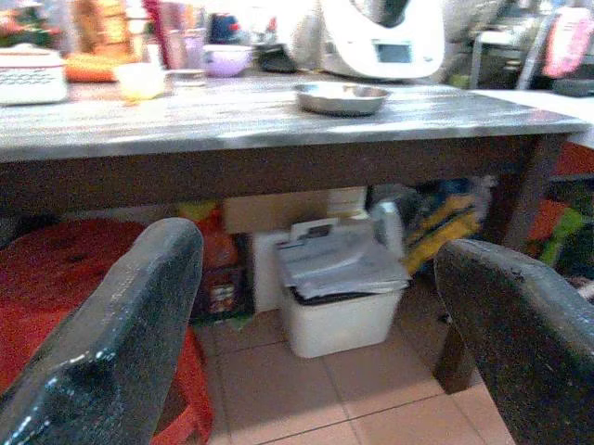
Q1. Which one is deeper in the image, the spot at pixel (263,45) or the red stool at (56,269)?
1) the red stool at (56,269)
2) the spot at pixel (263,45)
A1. 2

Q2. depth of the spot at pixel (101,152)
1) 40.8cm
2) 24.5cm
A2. 1

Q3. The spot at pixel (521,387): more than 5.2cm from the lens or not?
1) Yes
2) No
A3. 1

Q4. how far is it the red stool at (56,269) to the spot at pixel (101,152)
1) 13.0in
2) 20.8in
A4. 1

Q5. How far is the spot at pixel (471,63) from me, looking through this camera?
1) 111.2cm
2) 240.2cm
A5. 1

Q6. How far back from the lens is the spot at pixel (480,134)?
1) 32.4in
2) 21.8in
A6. 2

